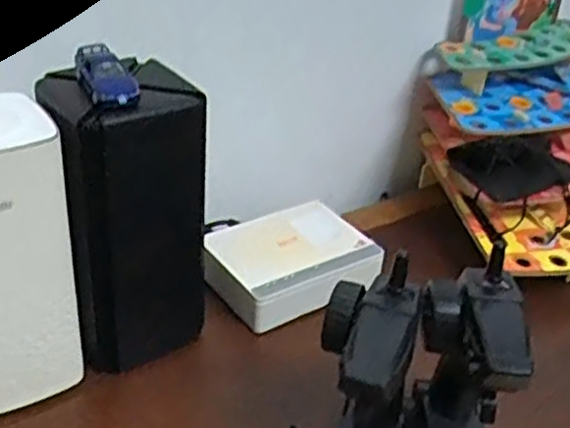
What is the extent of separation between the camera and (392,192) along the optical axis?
896 mm

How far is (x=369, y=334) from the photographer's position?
406 mm

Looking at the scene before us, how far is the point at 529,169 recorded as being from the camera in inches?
28.95

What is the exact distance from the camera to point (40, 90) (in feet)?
1.674

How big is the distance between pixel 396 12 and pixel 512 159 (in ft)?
0.733

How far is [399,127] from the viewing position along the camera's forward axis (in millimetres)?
870

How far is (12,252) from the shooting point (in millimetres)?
474

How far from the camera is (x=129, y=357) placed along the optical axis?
57.1cm

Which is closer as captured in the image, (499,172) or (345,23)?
(499,172)

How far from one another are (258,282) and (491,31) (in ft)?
1.490

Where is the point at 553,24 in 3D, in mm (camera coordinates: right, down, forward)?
(342, -241, 944)

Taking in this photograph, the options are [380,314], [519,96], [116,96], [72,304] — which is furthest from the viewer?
[519,96]

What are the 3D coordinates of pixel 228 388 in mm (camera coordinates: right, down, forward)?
(-44, 135, 575)

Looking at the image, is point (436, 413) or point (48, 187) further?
point (436, 413)

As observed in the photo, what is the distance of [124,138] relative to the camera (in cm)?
48.3

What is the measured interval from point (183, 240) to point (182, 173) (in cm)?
5.6

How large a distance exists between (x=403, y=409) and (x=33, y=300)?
271 millimetres

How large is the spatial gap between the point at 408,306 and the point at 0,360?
11.20 inches

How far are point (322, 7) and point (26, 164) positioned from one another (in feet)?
1.719

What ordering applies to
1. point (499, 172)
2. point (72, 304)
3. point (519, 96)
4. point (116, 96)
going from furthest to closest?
point (519, 96)
point (499, 172)
point (72, 304)
point (116, 96)

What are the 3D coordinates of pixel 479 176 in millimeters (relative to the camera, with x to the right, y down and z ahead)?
(192, -37, 736)

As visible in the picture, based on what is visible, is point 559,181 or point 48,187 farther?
point 559,181

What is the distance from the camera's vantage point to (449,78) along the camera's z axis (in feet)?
2.711
